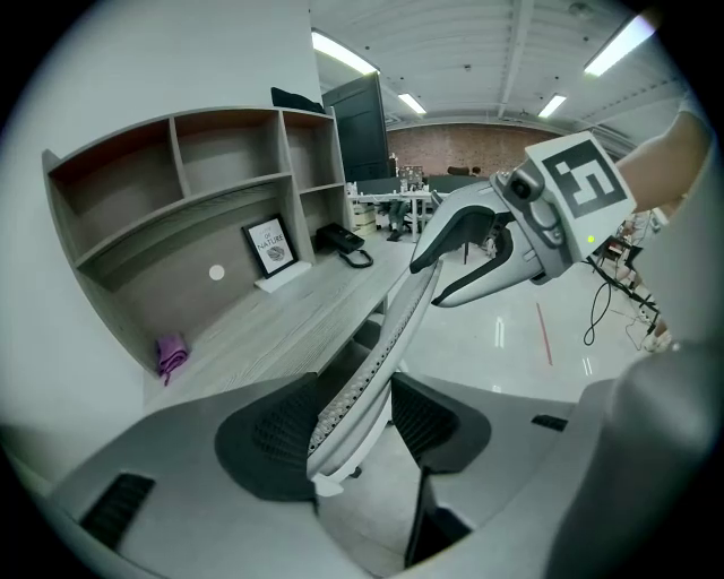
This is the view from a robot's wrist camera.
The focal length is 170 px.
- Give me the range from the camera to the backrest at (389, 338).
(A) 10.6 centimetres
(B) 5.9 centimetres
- (A) 10.6 centimetres
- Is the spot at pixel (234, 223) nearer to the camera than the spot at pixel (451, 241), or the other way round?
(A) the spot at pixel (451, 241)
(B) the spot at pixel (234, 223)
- (A) the spot at pixel (451, 241)
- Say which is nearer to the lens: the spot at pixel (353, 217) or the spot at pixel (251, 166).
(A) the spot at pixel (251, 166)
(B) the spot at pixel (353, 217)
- (A) the spot at pixel (251, 166)
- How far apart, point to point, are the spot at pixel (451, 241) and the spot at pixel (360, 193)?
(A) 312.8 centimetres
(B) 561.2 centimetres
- (A) 312.8 centimetres
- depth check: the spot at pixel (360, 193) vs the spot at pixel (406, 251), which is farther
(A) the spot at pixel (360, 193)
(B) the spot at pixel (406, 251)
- (A) the spot at pixel (360, 193)
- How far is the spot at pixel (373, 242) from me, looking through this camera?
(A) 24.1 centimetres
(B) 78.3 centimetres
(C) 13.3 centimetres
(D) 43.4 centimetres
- (B) 78.3 centimetres
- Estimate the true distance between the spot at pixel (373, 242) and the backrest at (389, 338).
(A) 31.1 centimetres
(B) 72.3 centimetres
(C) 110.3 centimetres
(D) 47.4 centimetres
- (B) 72.3 centimetres
